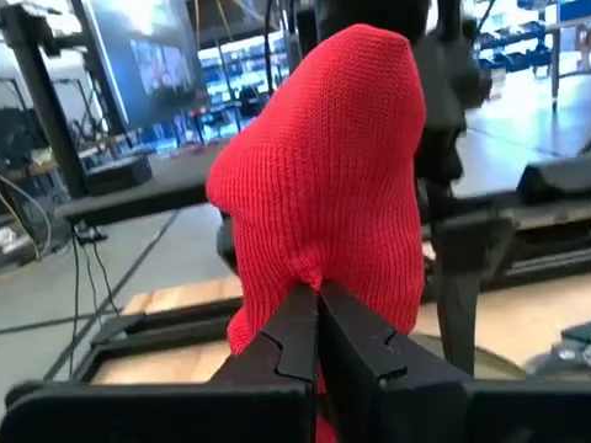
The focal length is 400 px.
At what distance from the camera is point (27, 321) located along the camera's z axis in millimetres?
2555

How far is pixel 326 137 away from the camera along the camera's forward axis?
9.8 centimetres

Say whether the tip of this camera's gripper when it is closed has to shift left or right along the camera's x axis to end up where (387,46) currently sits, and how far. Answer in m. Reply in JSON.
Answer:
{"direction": "right", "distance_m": 0.019}

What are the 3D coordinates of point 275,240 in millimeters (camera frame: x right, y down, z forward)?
(-5, 5, 99)

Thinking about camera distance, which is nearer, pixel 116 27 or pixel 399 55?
pixel 399 55

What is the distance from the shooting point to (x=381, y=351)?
6.7 cm

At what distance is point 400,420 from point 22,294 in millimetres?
3694

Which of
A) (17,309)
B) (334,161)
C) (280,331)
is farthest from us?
(17,309)

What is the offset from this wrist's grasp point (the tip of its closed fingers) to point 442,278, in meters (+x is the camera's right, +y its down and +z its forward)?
(0.059, 0.004, 0.064)

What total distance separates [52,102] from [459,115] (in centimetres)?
88.6

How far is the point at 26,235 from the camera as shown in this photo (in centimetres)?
376.0

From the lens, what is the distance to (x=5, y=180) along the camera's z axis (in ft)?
11.875

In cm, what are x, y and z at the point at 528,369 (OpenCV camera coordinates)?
(20.3, 13.0, 35.6)

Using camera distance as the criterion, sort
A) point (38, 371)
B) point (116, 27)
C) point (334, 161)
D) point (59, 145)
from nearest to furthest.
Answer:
1. point (334, 161)
2. point (116, 27)
3. point (59, 145)
4. point (38, 371)

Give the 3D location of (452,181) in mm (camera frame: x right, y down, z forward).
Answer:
(72, -18, 188)

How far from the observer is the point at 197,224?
372.9 centimetres

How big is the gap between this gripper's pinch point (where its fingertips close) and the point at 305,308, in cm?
2.3

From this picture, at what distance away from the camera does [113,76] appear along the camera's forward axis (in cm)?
68.3

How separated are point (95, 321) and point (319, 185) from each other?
8.878 feet

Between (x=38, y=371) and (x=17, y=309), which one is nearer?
(x=38, y=371)

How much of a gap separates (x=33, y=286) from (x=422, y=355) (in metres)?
3.767

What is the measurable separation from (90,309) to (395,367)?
289.5 centimetres

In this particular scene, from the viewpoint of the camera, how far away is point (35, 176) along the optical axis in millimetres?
3990

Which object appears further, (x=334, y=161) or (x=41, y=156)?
(x=41, y=156)

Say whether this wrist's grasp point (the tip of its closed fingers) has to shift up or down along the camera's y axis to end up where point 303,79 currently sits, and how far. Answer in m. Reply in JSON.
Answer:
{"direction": "up", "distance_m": 0.057}

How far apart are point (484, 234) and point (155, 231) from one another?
3.846 m

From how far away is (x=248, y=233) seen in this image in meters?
0.102
